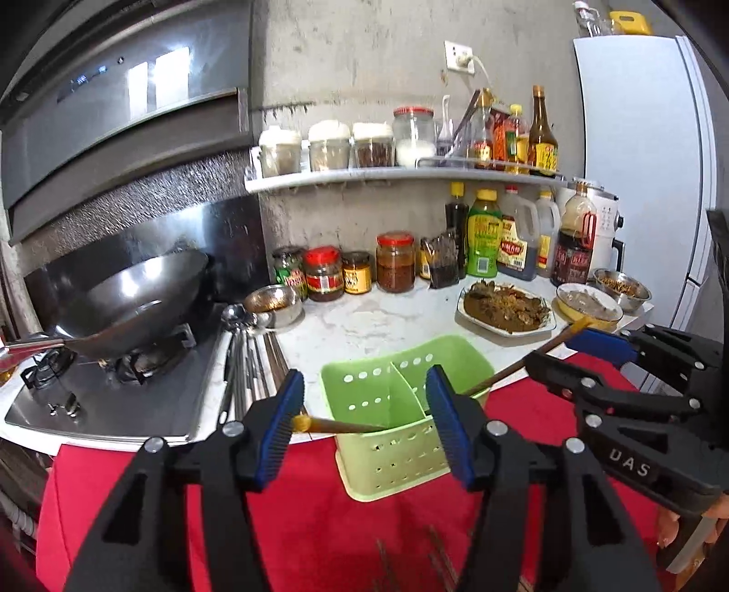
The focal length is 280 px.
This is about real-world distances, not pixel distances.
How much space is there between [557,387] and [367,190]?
1.963 ft

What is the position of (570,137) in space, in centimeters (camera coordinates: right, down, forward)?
(72.3, -59.4, 64.3)

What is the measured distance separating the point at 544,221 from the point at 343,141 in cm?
59.4

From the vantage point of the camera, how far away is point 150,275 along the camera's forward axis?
0.512 metres

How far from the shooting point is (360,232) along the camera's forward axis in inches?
26.13

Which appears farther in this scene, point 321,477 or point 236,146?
point 236,146

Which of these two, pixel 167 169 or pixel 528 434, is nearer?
pixel 528 434

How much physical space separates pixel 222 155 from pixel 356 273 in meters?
0.418

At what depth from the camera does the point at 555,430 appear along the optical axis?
28.2 centimetres

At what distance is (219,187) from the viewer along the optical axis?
1.729ft

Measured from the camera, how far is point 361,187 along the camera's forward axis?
0.611 metres

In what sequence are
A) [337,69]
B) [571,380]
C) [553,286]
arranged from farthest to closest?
1. [553,286]
2. [337,69]
3. [571,380]

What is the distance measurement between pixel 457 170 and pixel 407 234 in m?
0.199

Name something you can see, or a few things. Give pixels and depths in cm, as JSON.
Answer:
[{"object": "green utensil caddy", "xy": [401, 437], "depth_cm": 19.6}]

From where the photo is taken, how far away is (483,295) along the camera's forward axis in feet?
1.806

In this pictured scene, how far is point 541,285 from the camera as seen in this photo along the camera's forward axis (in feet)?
2.189

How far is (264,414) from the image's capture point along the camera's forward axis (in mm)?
88

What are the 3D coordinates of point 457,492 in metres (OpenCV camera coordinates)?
(0.100, 0.197, 0.240)
